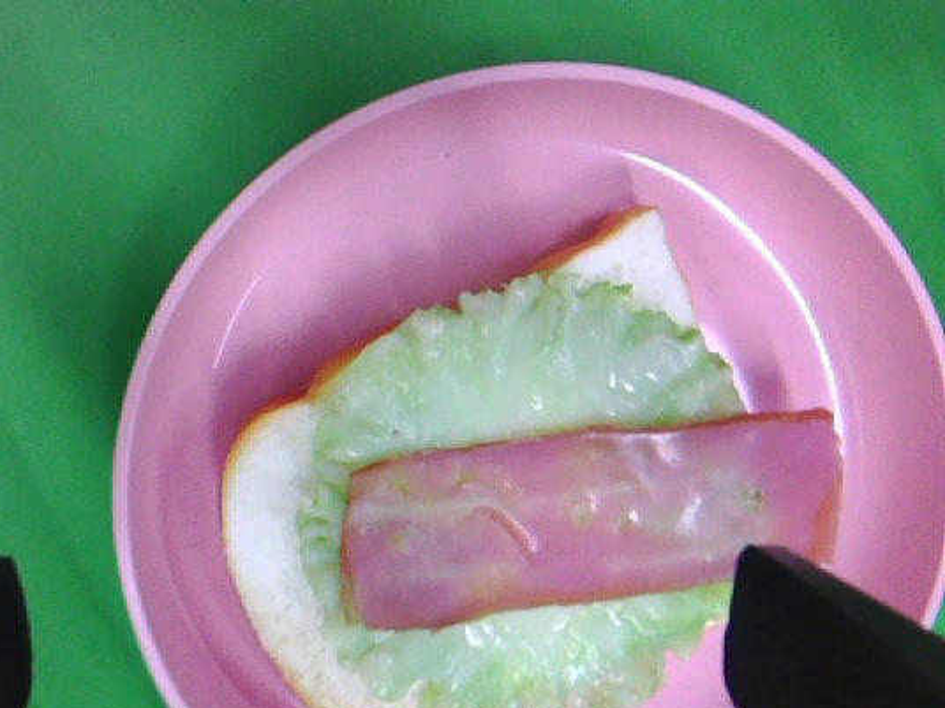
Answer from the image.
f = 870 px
(1) Tell the distance of the fingers tips to the bread at [630, 254].
Solution: 0.126 m.
(2) Say whether the arm needs to shift left or right to align with the reddish bacon strip at [589, 515].
Solution: Right.
(3) fingers to the plate at [434, 192] how far
Solution: 0.129 m.
(4) I want to know how far the reddish bacon strip at [589, 515] is from the camera.
Solution: 0.211 m.
